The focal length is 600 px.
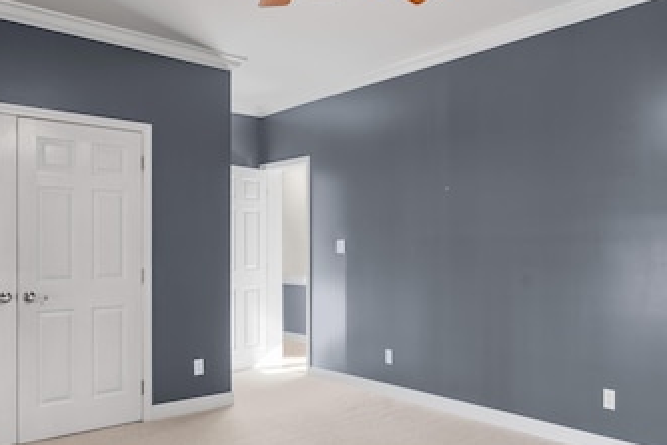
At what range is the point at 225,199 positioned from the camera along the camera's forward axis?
4984mm

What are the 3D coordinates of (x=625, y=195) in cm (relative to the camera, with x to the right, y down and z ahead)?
(176, -16, 347)

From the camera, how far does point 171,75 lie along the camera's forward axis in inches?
188

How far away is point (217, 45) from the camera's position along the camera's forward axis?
4.73 metres

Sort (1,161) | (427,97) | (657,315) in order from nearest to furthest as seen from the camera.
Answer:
1. (657,315)
2. (1,161)
3. (427,97)

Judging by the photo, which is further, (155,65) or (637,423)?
(155,65)

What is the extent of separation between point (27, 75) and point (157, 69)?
0.88m

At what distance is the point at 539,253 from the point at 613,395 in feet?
3.36

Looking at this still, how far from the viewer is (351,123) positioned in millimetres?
5592

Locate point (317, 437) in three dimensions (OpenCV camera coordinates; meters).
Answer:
(-0.10, 1.44, 3.92)

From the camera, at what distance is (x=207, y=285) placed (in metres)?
4.82

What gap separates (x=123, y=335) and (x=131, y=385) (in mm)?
369

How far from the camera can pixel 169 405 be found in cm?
452

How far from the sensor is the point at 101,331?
169 inches

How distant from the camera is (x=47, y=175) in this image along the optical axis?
4175mm

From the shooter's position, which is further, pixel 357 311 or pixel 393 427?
pixel 357 311

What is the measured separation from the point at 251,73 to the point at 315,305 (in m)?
2.24

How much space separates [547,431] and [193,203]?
309 centimetres

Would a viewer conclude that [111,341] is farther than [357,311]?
No

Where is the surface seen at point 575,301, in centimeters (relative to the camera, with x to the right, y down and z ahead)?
(156, 51, 368)

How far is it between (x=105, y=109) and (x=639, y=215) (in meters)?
3.61

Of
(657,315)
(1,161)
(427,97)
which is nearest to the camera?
(657,315)

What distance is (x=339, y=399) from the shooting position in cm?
490
